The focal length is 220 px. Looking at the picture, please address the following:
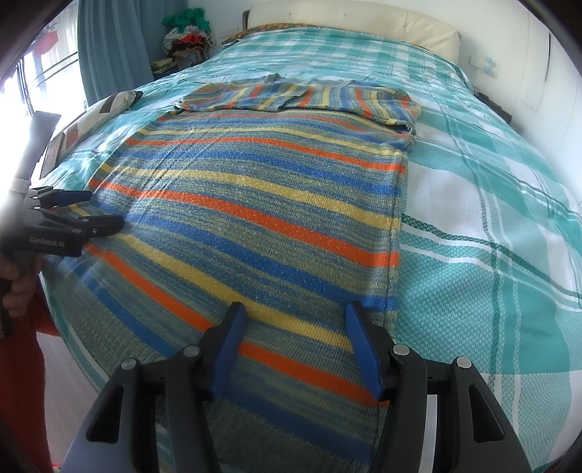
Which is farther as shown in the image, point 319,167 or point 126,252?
point 319,167

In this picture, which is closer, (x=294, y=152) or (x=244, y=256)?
(x=244, y=256)

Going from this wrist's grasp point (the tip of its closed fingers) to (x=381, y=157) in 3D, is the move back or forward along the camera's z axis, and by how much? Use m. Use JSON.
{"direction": "forward", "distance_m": 0.039}

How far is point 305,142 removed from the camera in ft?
0.599

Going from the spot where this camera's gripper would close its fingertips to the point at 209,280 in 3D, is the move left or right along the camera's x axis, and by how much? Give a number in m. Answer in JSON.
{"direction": "left", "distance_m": 0.045}

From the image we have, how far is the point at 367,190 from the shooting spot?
144 mm

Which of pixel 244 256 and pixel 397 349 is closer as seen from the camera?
pixel 397 349

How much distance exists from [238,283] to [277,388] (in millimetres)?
55

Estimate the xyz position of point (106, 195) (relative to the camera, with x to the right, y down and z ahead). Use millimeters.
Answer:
(-200, -58, 173)

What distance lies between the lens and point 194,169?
168mm

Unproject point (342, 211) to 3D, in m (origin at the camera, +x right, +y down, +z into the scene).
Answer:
(0.030, -0.024, 0.135)

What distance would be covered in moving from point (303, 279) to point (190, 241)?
70 mm

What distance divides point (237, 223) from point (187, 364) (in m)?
0.087

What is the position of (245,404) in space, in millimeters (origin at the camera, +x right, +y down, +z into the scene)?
(-20, 64, 77)

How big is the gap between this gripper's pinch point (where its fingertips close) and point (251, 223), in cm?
5.9

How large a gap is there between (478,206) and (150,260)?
252 mm

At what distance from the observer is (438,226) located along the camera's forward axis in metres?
0.131

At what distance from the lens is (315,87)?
313 millimetres

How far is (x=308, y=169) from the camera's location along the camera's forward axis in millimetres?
158

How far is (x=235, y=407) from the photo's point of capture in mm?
75

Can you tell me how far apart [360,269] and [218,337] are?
0.076 metres

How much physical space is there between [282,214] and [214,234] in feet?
0.138

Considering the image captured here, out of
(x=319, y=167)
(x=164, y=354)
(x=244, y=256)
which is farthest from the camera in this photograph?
(x=319, y=167)

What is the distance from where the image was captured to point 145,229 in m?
0.136

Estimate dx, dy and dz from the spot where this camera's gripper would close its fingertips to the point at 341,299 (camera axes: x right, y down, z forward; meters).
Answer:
(0.022, -0.013, -0.023)

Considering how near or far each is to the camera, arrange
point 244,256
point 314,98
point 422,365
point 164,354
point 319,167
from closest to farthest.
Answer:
point 422,365
point 164,354
point 244,256
point 319,167
point 314,98

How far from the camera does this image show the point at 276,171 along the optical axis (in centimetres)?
15.8
